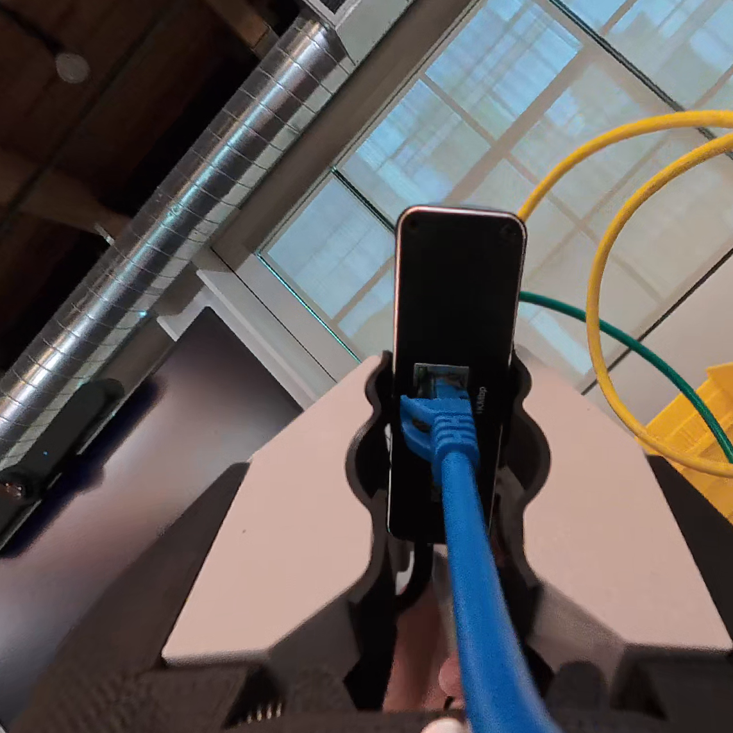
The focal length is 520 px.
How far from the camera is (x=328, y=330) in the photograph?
10.752 ft

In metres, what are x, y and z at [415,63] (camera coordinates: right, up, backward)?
(0.315, 1.750, -3.094)

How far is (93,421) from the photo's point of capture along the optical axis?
1.798 meters

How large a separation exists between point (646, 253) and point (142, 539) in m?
2.699

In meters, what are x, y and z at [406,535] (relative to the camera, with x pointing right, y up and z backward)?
(0.012, -0.047, -0.141)

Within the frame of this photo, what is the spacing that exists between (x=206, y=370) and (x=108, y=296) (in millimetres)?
1374

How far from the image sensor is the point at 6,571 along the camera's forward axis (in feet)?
6.671

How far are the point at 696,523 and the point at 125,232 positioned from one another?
10.131 ft

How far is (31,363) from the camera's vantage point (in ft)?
9.775

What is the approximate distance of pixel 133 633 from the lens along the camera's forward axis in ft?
0.230

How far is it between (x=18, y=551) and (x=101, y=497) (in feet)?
1.297

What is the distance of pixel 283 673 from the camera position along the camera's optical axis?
64mm

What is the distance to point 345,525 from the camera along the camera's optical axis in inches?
3.21

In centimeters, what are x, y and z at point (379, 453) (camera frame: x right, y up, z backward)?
(0.4, -1.8, -10.9)

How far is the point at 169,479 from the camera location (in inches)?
71.11

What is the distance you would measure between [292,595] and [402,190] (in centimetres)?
331.1

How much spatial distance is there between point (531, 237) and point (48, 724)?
311.1 cm

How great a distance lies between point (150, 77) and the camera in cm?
292.9
